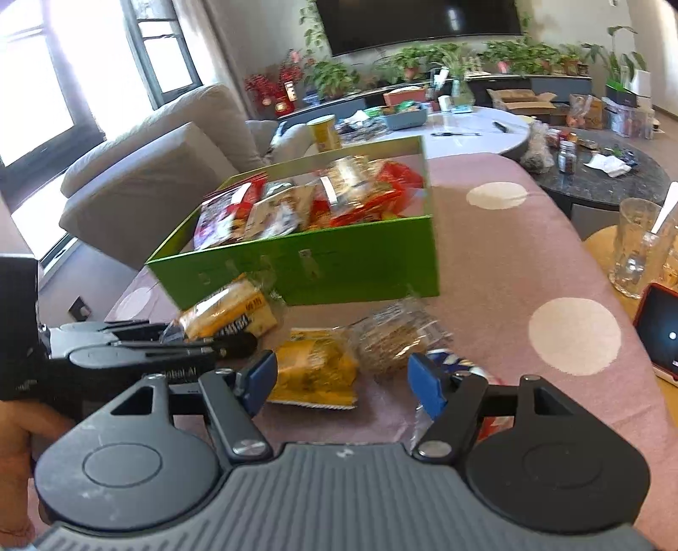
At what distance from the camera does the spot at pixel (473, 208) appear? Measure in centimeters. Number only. 29.6
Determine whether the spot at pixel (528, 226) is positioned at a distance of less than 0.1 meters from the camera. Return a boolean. False
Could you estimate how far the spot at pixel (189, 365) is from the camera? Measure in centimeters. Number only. 14.9
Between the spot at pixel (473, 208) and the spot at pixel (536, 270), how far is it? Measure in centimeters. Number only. 10.9
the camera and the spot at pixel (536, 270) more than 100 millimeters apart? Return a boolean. True
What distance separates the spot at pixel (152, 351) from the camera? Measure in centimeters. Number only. 14.9
